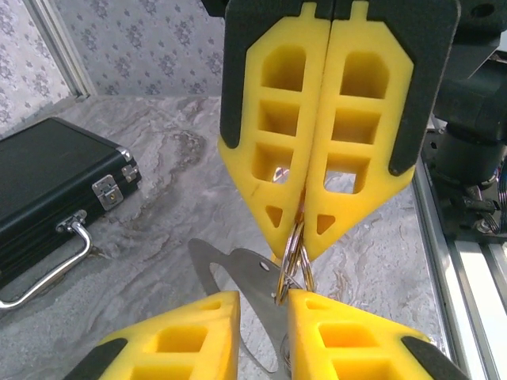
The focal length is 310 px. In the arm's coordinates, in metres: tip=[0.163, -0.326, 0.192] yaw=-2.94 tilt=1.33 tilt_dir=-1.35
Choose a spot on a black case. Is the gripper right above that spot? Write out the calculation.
Black case: at (59, 168)
Where the gripper would land: below the picture
Offset right in the picture ~ -0.251 m
Offset up in the picture ~ 0.248 m
Picture right, in the arm's axes = (cos(yaw), sin(yaw)) = (cos(-2.94), sin(-2.94)) = (-0.980, -0.200)
Picture up, in the arm's axes = (-sin(yaw), cos(yaw)) = (0.200, -0.980)
Move = offset right * picture right + offset up * picture up = -0.251 * (-0.980, -0.200) + 0.248 * (0.200, -0.980) = (0.296, -0.193) m
Target = tip + move = (0.163, -0.326) + (0.296, -0.193) = (0.459, -0.519) m
Distance to move = sqrt(0.296**2 + (-0.193)**2) = 0.353 m
Lined up (within 0.02 m)? 0.353 >= 0.02, so no
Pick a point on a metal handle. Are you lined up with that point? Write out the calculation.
Metal handle: at (76, 227)
Where the gripper would land: below the picture
Offset right in the picture ~ -0.222 m
Offset up in the picture ~ 0.188 m
Picture right, in the arm's axes = (cos(yaw), sin(yaw)) = (cos(-2.94), sin(-2.94)) = (-0.980, -0.200)
Picture up, in the arm's axes = (-sin(yaw), cos(yaw)) = (0.200, -0.980)
Move = offset right * picture right + offset up * picture up = -0.222 * (-0.980, -0.200) + 0.188 * (0.200, -0.980) = (0.255, -0.140) m
Target = tip + move = (0.163, -0.326) + (0.255, -0.140) = (0.418, -0.466) m
Distance to move = sqrt(0.255**2 + (-0.140)**2) = 0.291 m
Lined up (within 0.02 m)? 0.291 >= 0.02, so no
